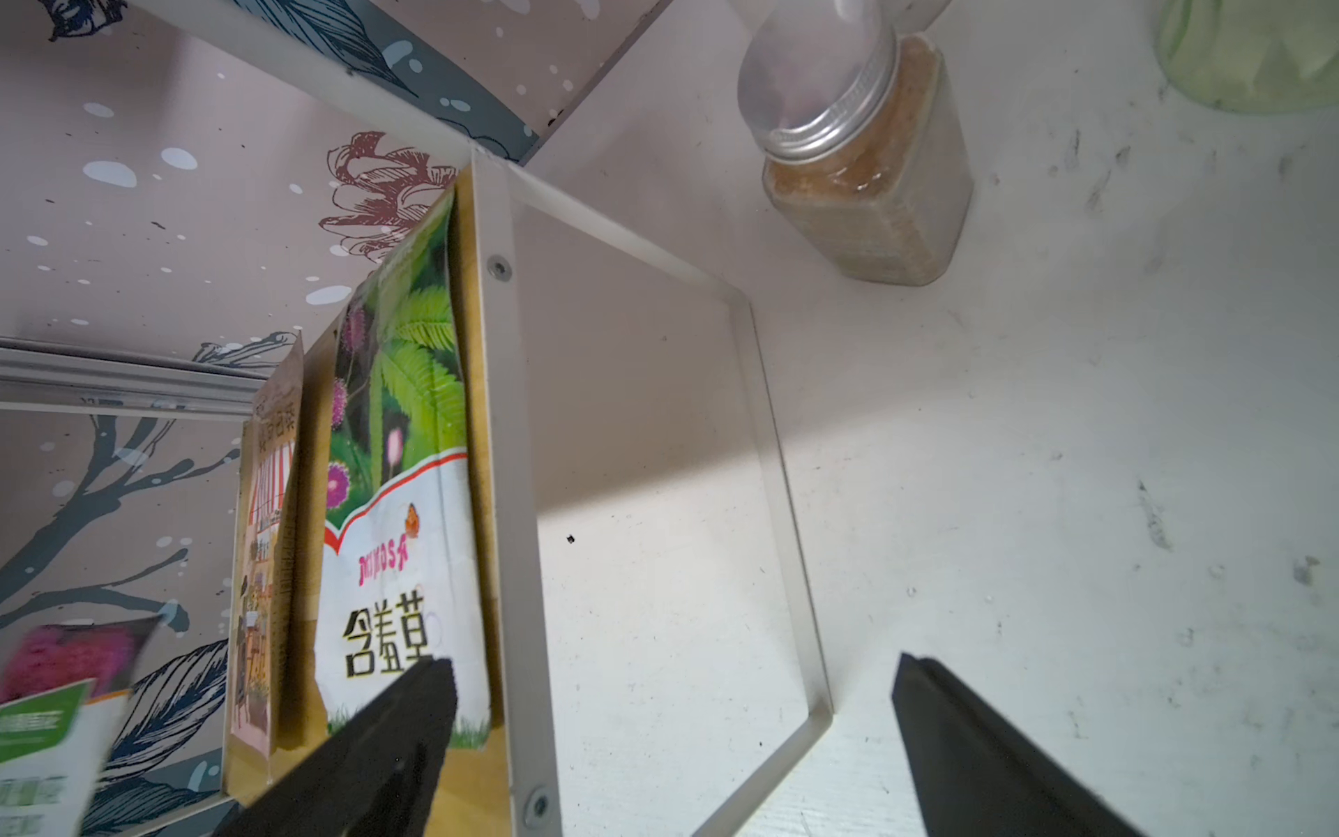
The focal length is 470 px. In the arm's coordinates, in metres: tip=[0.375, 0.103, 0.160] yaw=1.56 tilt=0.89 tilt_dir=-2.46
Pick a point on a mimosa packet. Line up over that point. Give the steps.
Mimosa packet: pixel (399, 506)
Where the gripper would land: (880, 586)
Offset right in the image ≈ -0.080 m
Offset up in the image ≈ 0.032 m
Image right, in the arm's axes = (cos(yaw), sin(yaw)) = (cos(1.56), sin(1.56)) = (0.011, 1.000)
Image up, in the arm's axes = (-sin(yaw), cos(yaw)) = (-1.000, 0.011)
Move = offset right * image right + offset up * image up = -0.080 * (0.011, 1.000) + 0.032 * (-1.000, 0.011) = (-0.033, -0.080) m
Goal = tip + move = (0.375, 0.103) + (-0.033, -0.080) = (0.342, 0.023) m
Length of the move = sqrt((-0.033)^2 + (-0.080)^2) = 0.087 m
Lined up to begin with (within 0.02 m)? 0.087 >= 0.02, so no
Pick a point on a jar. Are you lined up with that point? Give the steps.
Jar: pixel (870, 187)
Where the gripper would land: (880, 586)
Offset right in the image ≈ 0.030 m (measured in the arm's xy plane; from this camera angle, the point appears left of the landing spot)
Offset up in the image ≈ 0.122 m
Image right, in the arm's axes = (cos(yaw), sin(yaw)) = (cos(1.56), sin(1.56)) = (0.011, 1.000)
Image up, in the arm's axes = (-sin(yaw), cos(yaw)) = (-1.000, 0.011)
Move = offset right * image right + offset up * image up = 0.030 * (0.011, 1.000) + 0.122 * (-1.000, 0.011) = (-0.122, 0.031) m
Goal = tip + move = (0.375, 0.103) + (-0.122, 0.031) = (0.253, 0.134) m
Length of the move = sqrt((-0.122)^2 + 0.031^2) = 0.126 m
Lined up (within 0.02 m)? 0.126 >= 0.02, so no
